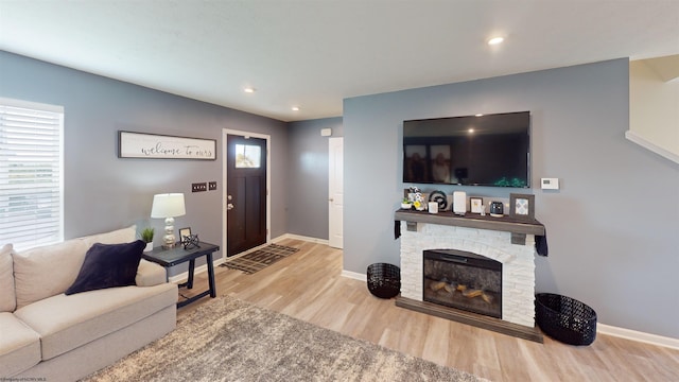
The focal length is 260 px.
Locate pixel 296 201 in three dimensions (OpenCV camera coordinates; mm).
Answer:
(-914, 214, 5480)

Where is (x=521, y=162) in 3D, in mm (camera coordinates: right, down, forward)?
(1809, -279, 2562)

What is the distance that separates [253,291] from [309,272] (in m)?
0.89

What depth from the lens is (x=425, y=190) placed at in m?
3.10

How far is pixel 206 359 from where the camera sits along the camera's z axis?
207 cm

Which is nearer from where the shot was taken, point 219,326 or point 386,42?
point 386,42

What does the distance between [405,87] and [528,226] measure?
196cm

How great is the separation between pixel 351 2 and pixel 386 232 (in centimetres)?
254

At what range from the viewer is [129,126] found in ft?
9.82

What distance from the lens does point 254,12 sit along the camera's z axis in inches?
64.1

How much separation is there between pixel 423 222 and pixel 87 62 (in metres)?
3.61

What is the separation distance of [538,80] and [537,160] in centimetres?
80

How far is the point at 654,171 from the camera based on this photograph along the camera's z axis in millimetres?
2213

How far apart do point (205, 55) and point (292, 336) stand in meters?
2.63

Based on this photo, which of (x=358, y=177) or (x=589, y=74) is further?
(x=358, y=177)

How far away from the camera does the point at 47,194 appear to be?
8.04ft

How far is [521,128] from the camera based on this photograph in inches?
101

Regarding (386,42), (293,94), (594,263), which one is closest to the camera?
(386,42)

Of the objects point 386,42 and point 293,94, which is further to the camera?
point 293,94

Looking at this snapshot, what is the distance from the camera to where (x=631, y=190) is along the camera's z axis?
90.0 inches

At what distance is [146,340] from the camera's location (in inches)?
86.7

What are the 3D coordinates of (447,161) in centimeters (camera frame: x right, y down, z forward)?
(120, -32, 287)

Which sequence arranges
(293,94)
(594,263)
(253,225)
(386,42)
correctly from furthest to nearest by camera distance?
1. (253,225)
2. (293,94)
3. (594,263)
4. (386,42)
